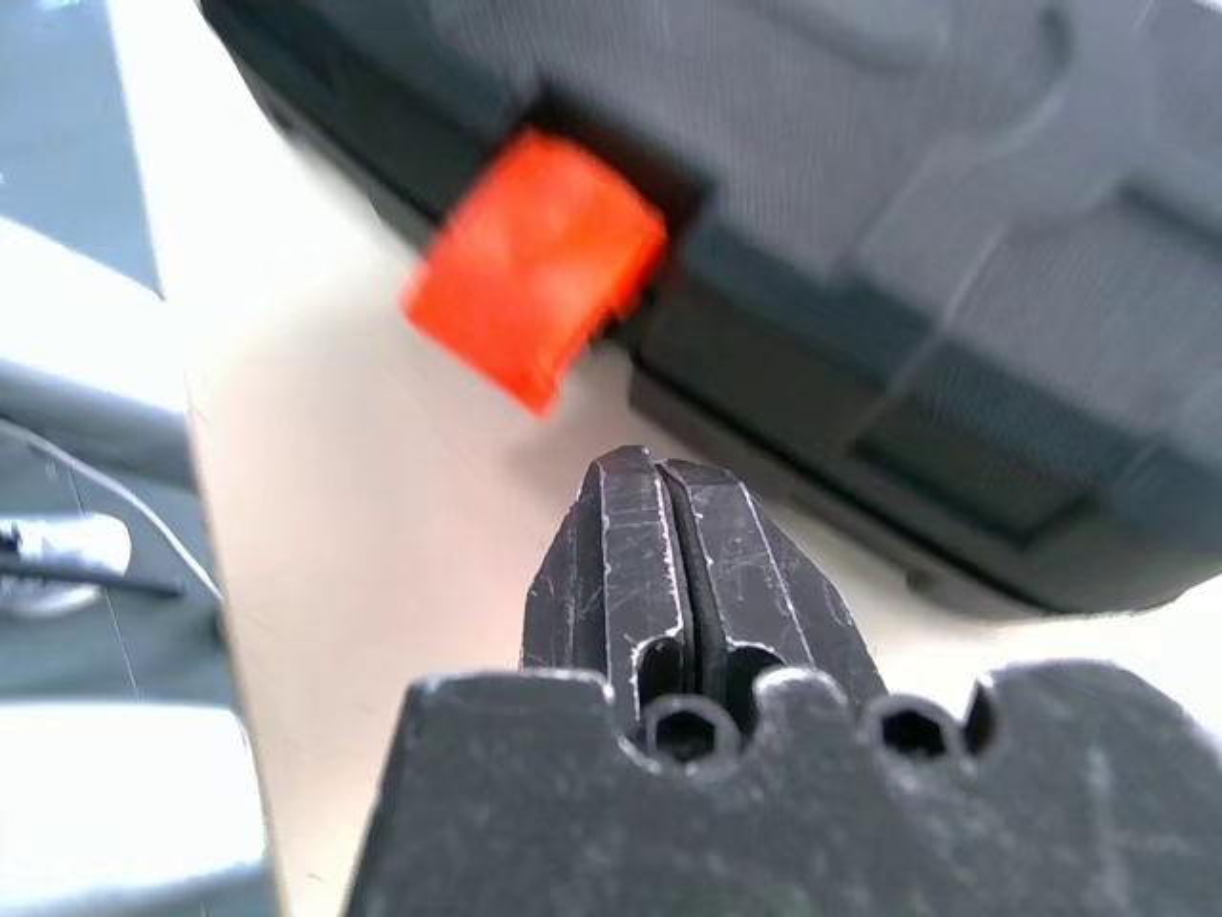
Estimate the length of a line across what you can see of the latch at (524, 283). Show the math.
Actual size: about 3.7 cm
Edges: (467, 363), (609, 167)
Size in pixels = sqrt((609 - 467)^2 + (363 - 167)^2) = 242 px
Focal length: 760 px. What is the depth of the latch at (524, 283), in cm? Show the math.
Depth = focal length * actual size / size in pixels = 760 * 3.7 / 242 = 11.6 cm
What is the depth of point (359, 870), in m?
0.041
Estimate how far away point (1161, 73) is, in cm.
12.4
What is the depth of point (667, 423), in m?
0.156
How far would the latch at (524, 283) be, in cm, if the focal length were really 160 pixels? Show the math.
Depth = focal length * actual size / size in pixels = 160 * 3.7 / 242 = 2.4 cm
